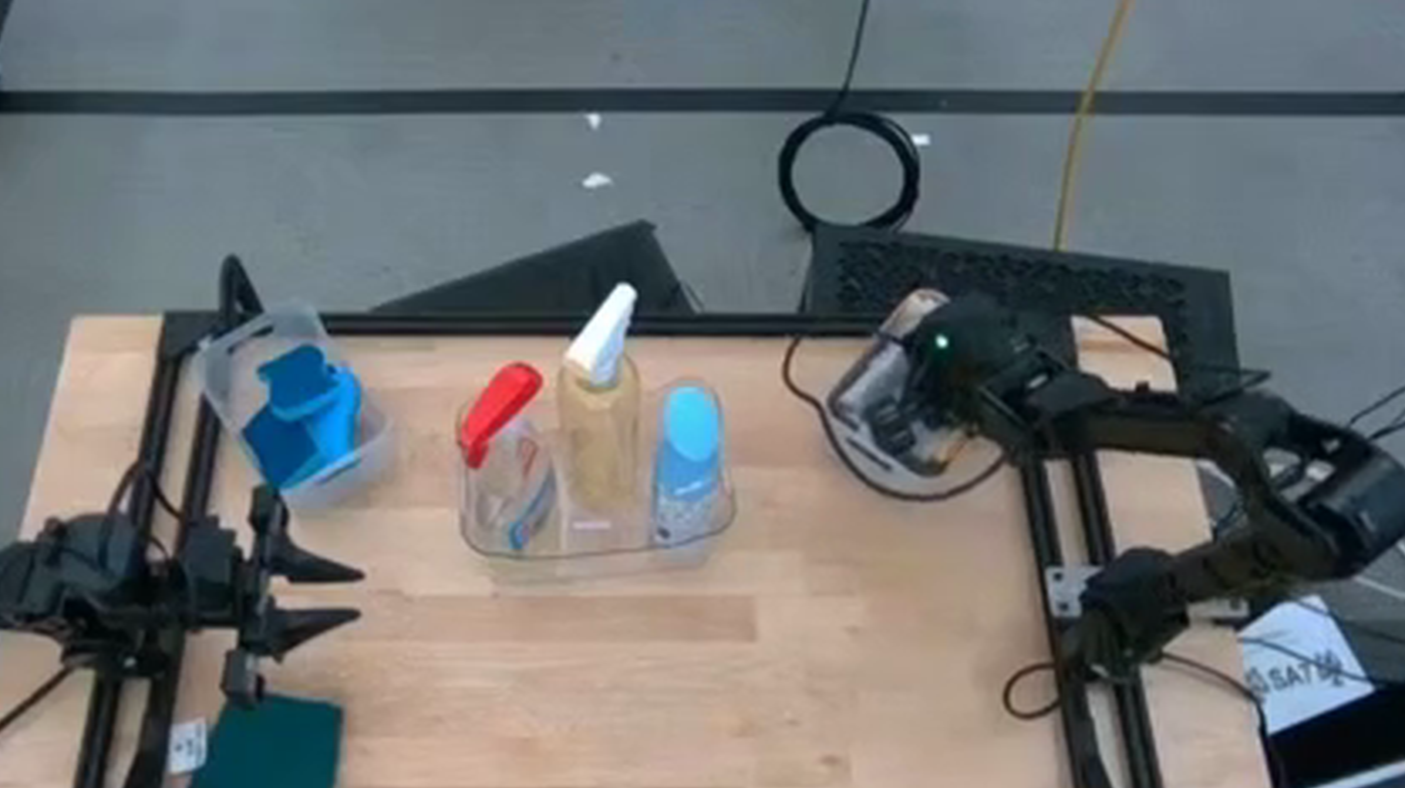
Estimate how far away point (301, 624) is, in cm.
85.6
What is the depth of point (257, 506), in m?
0.88
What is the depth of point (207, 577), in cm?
80.1
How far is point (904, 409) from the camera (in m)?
1.05
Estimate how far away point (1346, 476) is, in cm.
68.8
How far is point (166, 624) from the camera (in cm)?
86.2
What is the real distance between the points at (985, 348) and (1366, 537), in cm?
32.8
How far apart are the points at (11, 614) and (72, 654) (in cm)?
8.4
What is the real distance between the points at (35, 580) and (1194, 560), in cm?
90.5
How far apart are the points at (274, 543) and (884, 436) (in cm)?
58.1
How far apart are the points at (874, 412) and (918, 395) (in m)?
0.05
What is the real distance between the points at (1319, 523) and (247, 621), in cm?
75.7
